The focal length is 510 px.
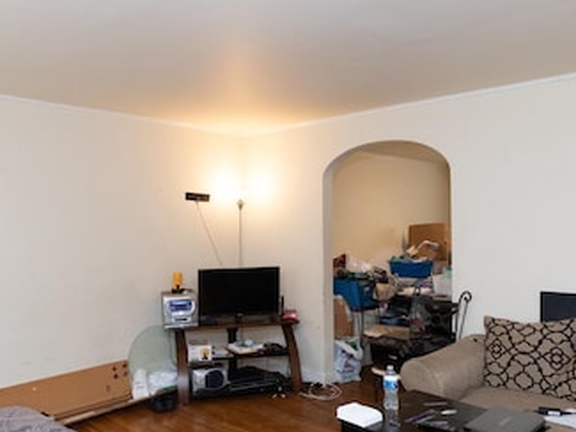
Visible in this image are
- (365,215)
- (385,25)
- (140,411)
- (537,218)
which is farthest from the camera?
(365,215)

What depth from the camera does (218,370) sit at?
4.36m

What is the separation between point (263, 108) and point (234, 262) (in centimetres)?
176

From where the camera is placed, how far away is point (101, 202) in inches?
163

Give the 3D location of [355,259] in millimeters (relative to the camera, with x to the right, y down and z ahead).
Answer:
(769, 503, 5905)

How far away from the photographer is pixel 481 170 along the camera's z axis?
12.1 feet

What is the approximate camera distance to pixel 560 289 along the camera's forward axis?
3.36 meters

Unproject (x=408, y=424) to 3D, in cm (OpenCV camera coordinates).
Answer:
(54, 94, 231)

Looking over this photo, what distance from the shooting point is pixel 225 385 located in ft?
14.3

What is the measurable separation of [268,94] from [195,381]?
8.01ft

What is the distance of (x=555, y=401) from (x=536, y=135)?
5.50ft

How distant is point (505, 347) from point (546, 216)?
35.8 inches

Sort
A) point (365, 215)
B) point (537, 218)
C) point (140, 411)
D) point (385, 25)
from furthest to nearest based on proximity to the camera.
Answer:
1. point (365, 215)
2. point (140, 411)
3. point (537, 218)
4. point (385, 25)

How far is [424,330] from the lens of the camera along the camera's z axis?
13.2 feet

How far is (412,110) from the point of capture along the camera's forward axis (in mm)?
4017

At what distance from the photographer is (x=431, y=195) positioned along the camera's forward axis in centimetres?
693

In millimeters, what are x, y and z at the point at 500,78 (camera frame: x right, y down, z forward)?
(1380, -891, 3389)

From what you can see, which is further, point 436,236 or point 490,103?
point 436,236

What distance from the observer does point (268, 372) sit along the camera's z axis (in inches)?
183

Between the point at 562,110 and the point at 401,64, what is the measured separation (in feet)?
3.83

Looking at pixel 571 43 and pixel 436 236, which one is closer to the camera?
pixel 571 43

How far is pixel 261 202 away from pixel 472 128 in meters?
2.12
